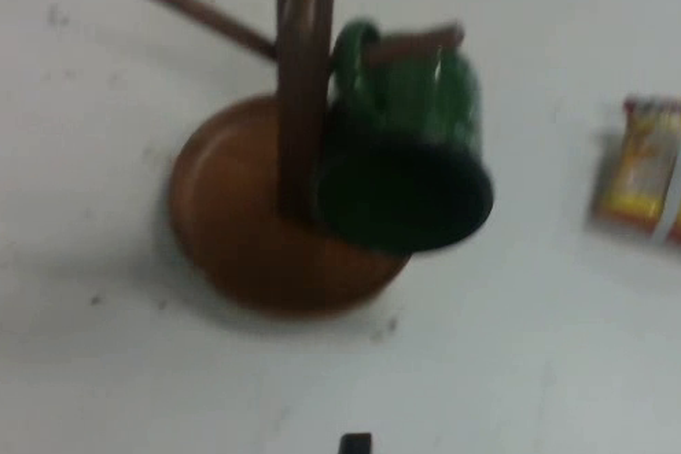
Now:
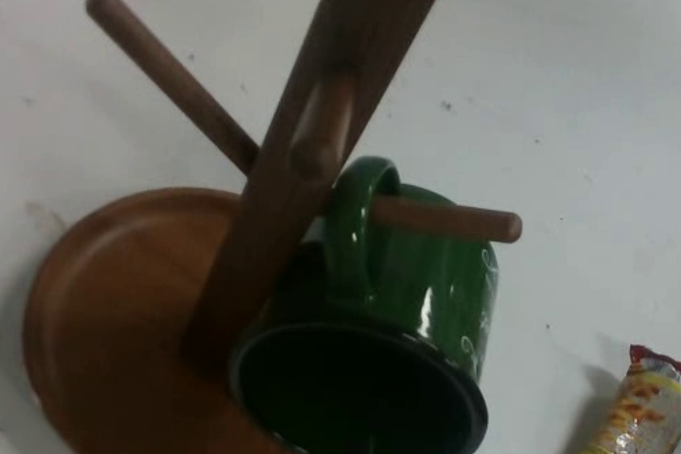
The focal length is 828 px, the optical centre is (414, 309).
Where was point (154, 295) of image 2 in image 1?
[250, 184]
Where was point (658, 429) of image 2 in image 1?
[657, 160]
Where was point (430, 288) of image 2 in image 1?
[424, 99]
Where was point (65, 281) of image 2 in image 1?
[188, 194]
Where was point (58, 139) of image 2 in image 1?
[144, 97]
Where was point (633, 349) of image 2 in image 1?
[626, 104]
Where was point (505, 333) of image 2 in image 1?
[520, 129]
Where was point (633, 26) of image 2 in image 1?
out of view
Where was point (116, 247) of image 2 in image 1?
[212, 159]
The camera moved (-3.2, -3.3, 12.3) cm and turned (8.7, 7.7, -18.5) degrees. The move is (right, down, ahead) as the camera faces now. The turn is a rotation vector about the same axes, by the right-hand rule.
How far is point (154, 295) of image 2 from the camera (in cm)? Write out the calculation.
Same point in image 1: (250, 184)
Lens distortion: small
Without the rotation = (250, 184) rotated by (-8.7, -7.7, 18.5) degrees = (165, 242)
Parallax in y = 242 - 295 = -53 px
Pixels from centre = 242 - 309 = -67 px
Depth = (focal length * move down - pixels from centre * move ahead) / parallax = (828 * (-3.3) - (-67) * 12.3) / (-53) = (-2732.4 - (-824.1)) / (-53) = -1908.3 / (-53) = 36.0 cm
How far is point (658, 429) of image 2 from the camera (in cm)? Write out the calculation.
Same point in image 1: (657, 160)
Lens distortion: small
Without the rotation = (657, 160) rotated by (-8.7, -7.7, 18.5) degrees = (553, 352)
Parallax in x = 553 - 658 = -105 px
Pixels from centre = 553 - 414 = 139 px
Depth = (focal length * move right - pixels from centre * move ahead) / parallax = (828 * (-3.2) - 139 * 12.3) / (-105) = (-2649.6 - 1709.7) / (-105) = -4359.3 / (-105) = 41.5 cm
